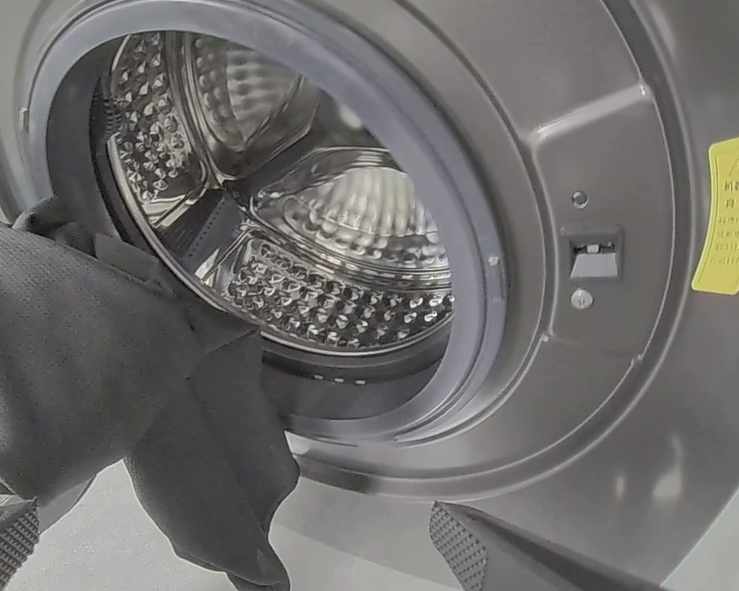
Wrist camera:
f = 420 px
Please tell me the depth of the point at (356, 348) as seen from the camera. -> 37.3 centimeters
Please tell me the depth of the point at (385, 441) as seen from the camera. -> 28.9 centimeters
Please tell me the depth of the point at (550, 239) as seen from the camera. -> 15.9 centimeters
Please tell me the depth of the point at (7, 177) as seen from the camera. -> 25.6 centimeters
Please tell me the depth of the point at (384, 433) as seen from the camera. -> 28.2 centimeters
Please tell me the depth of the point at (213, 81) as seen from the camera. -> 47.3 centimeters
